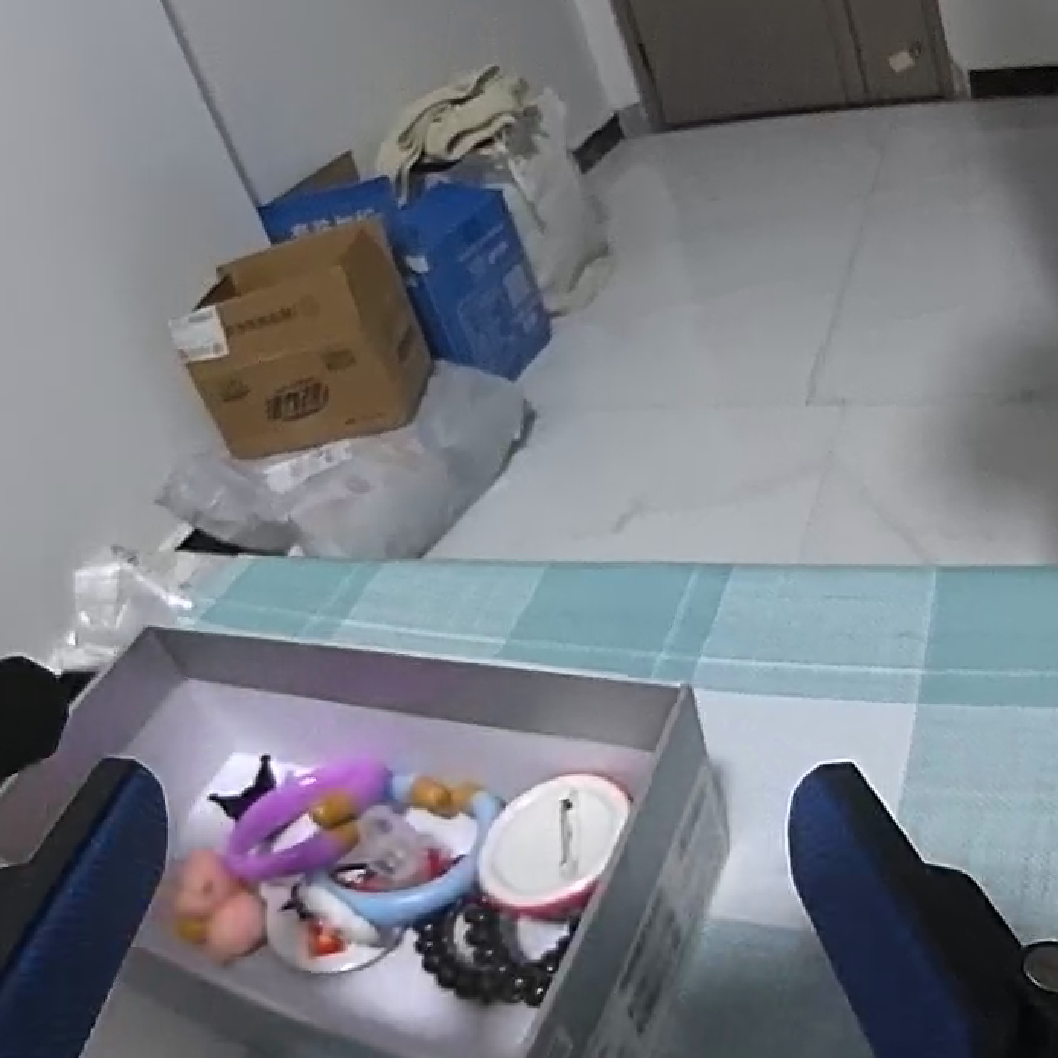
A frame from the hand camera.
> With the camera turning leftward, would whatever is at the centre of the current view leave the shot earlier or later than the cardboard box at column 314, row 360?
earlier
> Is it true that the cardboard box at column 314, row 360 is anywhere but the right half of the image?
yes
